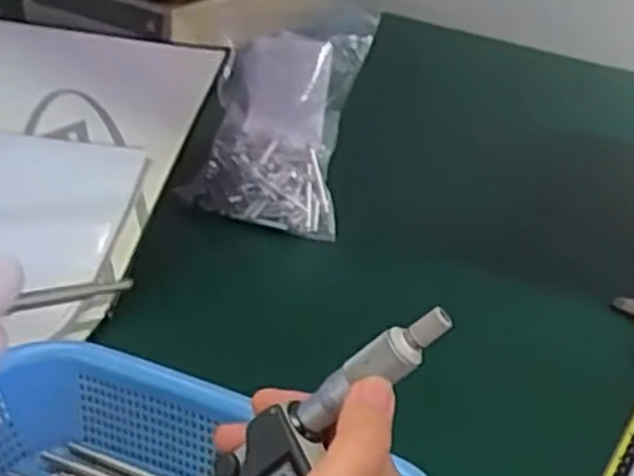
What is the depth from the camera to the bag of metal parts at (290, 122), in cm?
73.4
